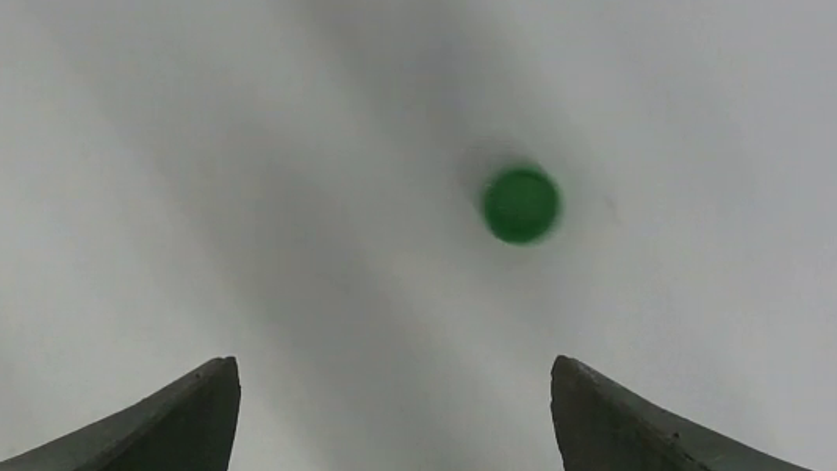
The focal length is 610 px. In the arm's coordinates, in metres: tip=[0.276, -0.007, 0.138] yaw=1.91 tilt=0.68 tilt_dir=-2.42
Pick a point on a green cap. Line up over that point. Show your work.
Green cap: at (521, 197)
Going straight down, the gripper lands at: (478, 270)
Error right in the image ≈ 0.016 m
Error up in the image ≈ 0.031 m
Image right, in the arm's axes = (cos(yaw), sin(yaw)) = (cos(1.91), sin(1.91)) = (-0.333, 0.943)
Image up, in the arm's axes = (-sin(yaw), cos(yaw)) = (-0.943, -0.333)
Move = error right × image right + error up × image up = 0.016 × (-0.333, 0.943) + 0.031 × (-0.943, -0.333) = (-0.035, 0.005) m
Target = tip + move = (0.276, -0.007) + (-0.035, 0.005) = (0.241, -0.002) m
Length of the move = √((-0.035)² + 0.005²) = 0.035 m
Already lined up (within 0.02 m)? 0.035 ≥ 0.02, so no
